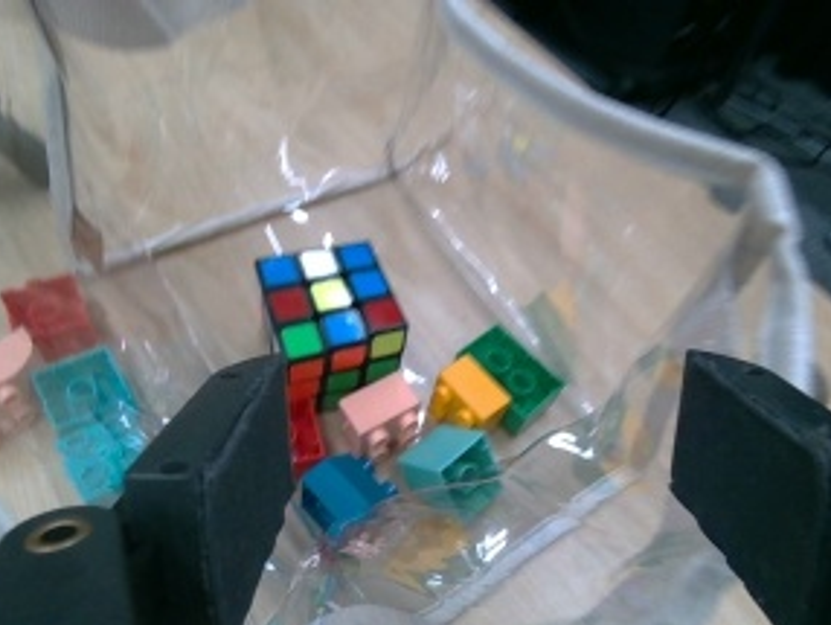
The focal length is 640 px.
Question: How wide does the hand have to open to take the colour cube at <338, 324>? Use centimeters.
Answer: 5.6 centimeters

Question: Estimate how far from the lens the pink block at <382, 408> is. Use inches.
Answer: 11.0 inches

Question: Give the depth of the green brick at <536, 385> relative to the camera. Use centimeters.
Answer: 31.7 centimeters

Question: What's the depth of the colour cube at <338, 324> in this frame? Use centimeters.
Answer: 27.0 centimeters

